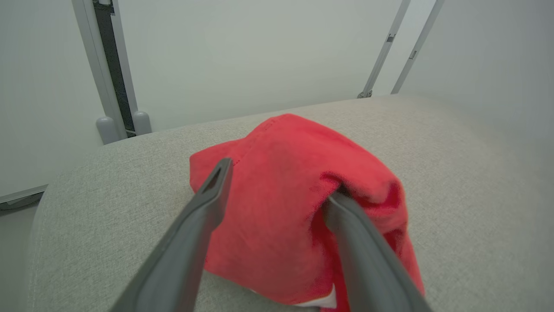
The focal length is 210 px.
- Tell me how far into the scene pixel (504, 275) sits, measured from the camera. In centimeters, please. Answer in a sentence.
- Its depth is about 20.5cm.
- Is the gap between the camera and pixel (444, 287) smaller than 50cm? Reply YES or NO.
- YES
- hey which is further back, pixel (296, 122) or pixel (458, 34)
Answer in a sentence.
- Pixel (458, 34) is more distant.
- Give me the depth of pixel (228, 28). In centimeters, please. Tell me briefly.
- Roughly 55.7cm.
